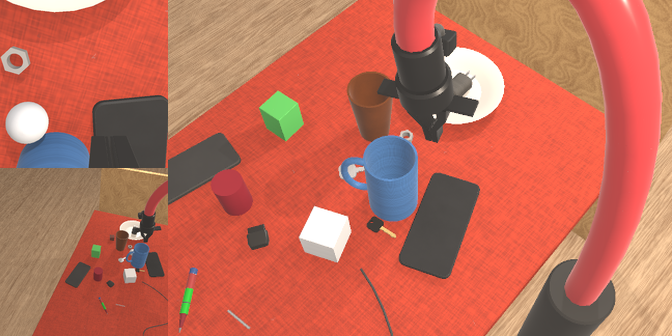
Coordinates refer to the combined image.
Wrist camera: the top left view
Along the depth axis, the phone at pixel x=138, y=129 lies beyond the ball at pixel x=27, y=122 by 0.041 m.
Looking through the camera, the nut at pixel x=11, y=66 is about 0.173 m away.
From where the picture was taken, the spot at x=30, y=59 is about 0.179 m away.
